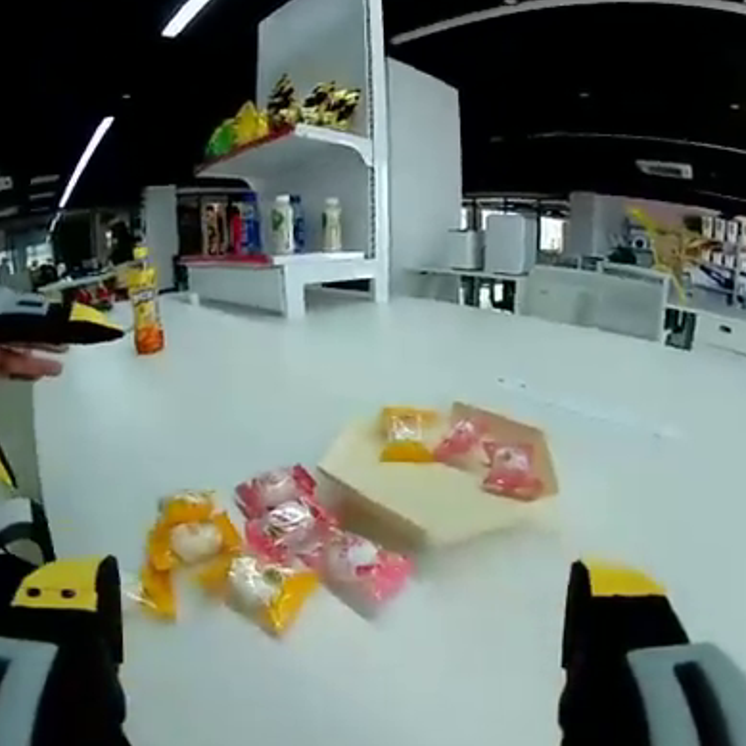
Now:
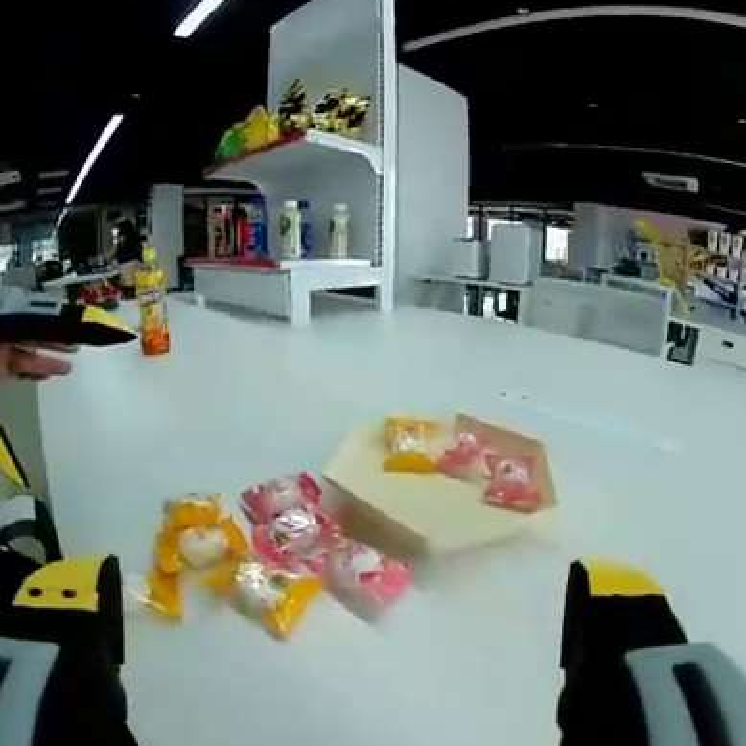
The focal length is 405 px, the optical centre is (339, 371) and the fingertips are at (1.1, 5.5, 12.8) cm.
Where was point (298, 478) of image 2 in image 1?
[292, 470]
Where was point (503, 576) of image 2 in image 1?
[503, 566]
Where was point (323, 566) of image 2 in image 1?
[318, 560]
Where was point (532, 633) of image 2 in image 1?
[532, 625]
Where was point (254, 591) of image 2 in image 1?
[249, 588]
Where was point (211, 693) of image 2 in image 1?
[206, 692]
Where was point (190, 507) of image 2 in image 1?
[183, 503]
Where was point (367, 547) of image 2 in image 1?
[363, 539]
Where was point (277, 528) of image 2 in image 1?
[271, 522]
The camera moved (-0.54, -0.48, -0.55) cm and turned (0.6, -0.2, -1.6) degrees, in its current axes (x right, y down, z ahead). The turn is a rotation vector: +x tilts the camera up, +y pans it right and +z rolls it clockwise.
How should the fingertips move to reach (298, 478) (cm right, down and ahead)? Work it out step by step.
Same point in image 1: (292, 470)
Lens distortion: small
With the camera's turn undone = (292, 470) rotated by (-0.6, 0.2, 1.6) degrees = (291, 473)
Shift in x = 291 - 298 = -7 px, too small to triangulate
Depth: about 34.1 cm
Right of the camera: about -3.6 cm
Down from the camera: about 9.3 cm
Offset = (right, down, depth) - fingertips = (-3.6, 9.3, 34.1) - (1.1, 5.5, 12.8) = (-4.7, 3.8, 21.3) cm
If I closed now, would that point be between the fingertips? no
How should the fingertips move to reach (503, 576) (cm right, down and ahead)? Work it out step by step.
Same point in image 1: (503, 566)
Lens distortion: too large to triangulate
Depth: about 24.7 cm
Right of the camera: about 11.7 cm
Down from the camera: about 14.7 cm
Offset = (right, down, depth) - fingertips = (11.7, 14.7, 24.7) - (1.1, 5.5, 12.8) = (10.6, 9.2, 11.9) cm
If I closed now, would that point be between the fingertips? no
